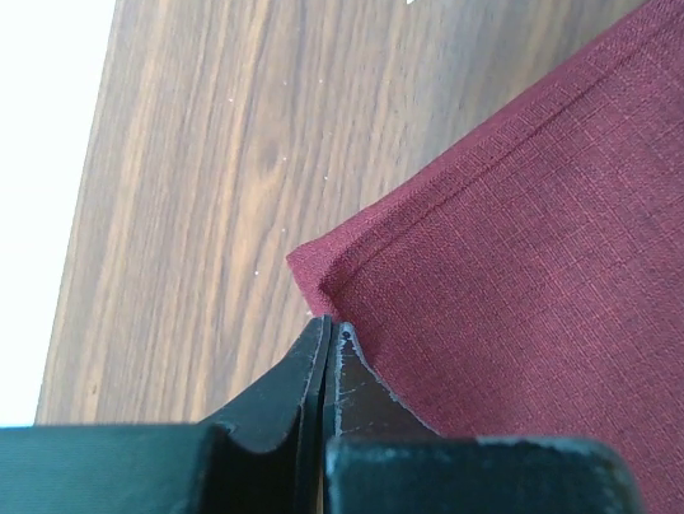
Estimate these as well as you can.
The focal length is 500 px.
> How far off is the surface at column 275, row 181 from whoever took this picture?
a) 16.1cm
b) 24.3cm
b
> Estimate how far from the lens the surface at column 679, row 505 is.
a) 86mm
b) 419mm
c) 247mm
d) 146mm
d
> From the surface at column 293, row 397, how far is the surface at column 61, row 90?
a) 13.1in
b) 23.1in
a
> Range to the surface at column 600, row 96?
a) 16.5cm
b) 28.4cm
a
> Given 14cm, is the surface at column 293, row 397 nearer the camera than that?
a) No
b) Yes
b
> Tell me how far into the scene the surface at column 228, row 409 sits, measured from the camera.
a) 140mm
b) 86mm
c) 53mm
b
